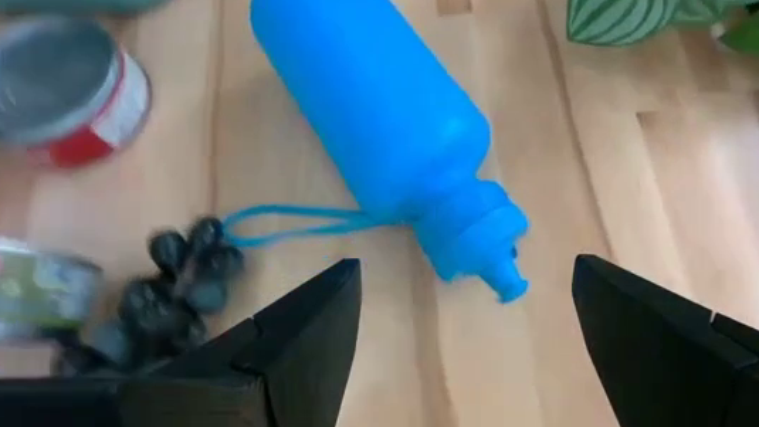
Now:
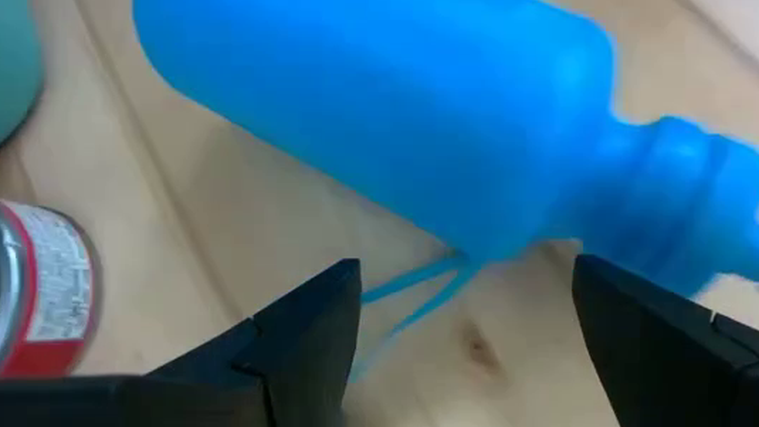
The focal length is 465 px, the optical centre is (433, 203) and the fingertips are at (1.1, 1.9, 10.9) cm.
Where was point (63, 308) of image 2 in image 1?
[119, 124]
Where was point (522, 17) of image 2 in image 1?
[442, 100]
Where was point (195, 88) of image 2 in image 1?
[269, 48]
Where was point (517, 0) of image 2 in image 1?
[448, 91]
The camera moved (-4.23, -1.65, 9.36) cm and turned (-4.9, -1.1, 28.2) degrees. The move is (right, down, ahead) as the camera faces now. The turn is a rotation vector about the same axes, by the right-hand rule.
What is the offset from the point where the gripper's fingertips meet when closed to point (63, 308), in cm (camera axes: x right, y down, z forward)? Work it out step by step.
Same point in image 1: (119, 124)
Lens distortion: small
Corrected for the turn = (119, 124) rotated by (4.9, 1.1, -28.2) degrees = (121, 241)
Shift in y = 241 - 308 = -67 px
Pixels from centre = 241 - 203 = 38 px
Depth = (focal length × move down - pixels from centre × move ahead) / shift = (465 × (-1.65) - 38 × 9.36) / (-67) = (-767.25 - 355.68) / (-67) = -1122.93 / (-67) = 16.8 cm
Right of the camera ≈ -13.6 cm
Down from the camera ≈ 3.8 cm
Offset = (right, down, depth) - fingertips = (-13.6, 3.8, 16.8) - (1.1, 1.9, 10.9) = (-14.7, 1.9, 5.9) cm
Between the fingers? no
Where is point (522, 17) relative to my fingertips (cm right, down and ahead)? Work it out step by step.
Same point in image 1: (442, 100)
Lens distortion: small
Corrected for the turn = (442, 100) rotated by (4.9, 1.1, -28.2) degrees = (390, 65)
Shift in x = 390 - 522 = -132 px
Pixels from centre = 390 - 433 = -43 px
Depth = (focal length × move right - pixels from centre × move ahead) / shift = (465 × (-4.23) - (-43) × 9.36) / (-132) = (-1966.95 - (-402.48)) / (-132) = -1564.47 / (-132) = 11.9 cm
Right of the camera = (x - centre x) × depth / focal length = (522 - 433) × 11.9 / 465 = 2.3 cm
Down from the camera = (y - centre y) × depth / focal length = (17 - 203) × 11.9 / 465 = -4.8 cm
Offset = (right, down, depth) - fingertips = (2.3, -4.8, 11.9) - (1.1, 1.9, 10.9) = (1.2, -6.7, 1.0) cm
Between the fingers? no
